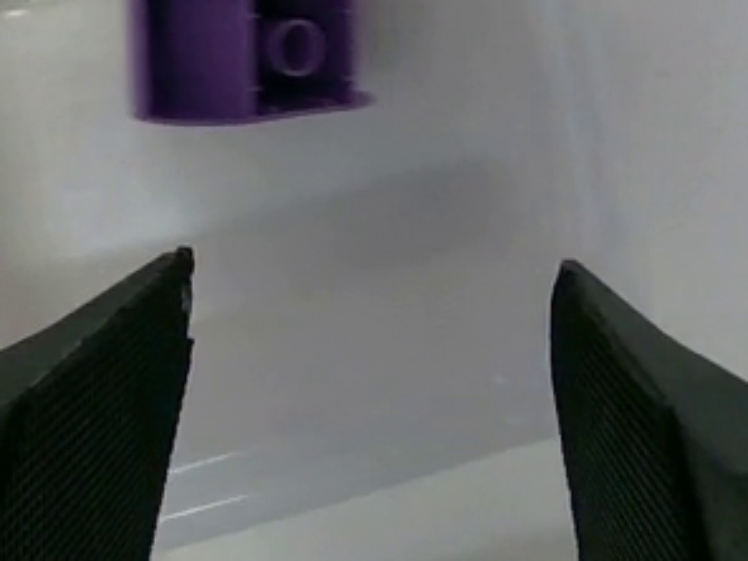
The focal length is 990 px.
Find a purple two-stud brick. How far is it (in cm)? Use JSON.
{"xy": [266, 49], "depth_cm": 22.4}
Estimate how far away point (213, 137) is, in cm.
27.0
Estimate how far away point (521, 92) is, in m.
0.269
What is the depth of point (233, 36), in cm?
21.6
